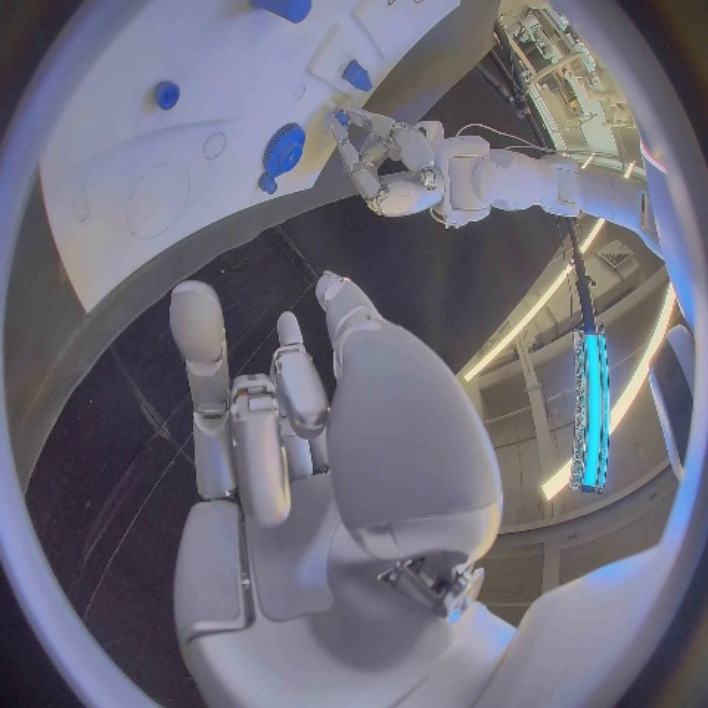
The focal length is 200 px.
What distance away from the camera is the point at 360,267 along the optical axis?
966mm

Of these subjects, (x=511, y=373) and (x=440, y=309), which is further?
(x=511, y=373)

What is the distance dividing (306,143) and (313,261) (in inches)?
31.82

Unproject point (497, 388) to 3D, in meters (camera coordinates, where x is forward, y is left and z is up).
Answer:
(2.387, -2.197, -0.417)

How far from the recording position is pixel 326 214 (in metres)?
0.848

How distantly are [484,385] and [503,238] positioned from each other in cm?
243.8

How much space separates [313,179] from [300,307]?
2.169 ft

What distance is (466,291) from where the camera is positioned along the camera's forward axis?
0.933 m

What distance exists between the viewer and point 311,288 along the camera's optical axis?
1005 mm

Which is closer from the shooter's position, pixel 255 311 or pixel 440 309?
pixel 255 311

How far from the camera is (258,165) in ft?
0.621

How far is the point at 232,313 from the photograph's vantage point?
28.18 inches

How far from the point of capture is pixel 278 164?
0.195m

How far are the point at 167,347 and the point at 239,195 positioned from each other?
0.598 metres

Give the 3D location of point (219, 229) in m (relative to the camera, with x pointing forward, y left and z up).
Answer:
(0.218, 0.173, 0.134)

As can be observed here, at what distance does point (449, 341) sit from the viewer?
113.8 cm

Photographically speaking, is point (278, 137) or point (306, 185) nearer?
point (278, 137)

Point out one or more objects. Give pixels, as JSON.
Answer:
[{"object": "palm", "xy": [316, 443]}]
